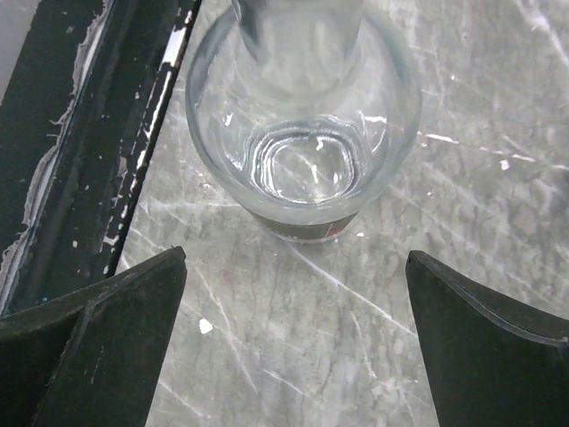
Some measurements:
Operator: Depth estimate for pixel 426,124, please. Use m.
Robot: approximately 0.281 m
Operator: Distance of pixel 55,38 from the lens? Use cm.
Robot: approximately 30.5 cm
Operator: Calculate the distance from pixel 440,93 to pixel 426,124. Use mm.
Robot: approximately 27 mm
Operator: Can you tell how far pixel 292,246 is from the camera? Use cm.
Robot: approximately 27.5 cm
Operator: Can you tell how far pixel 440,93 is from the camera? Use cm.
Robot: approximately 28.3 cm
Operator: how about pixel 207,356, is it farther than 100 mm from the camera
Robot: yes
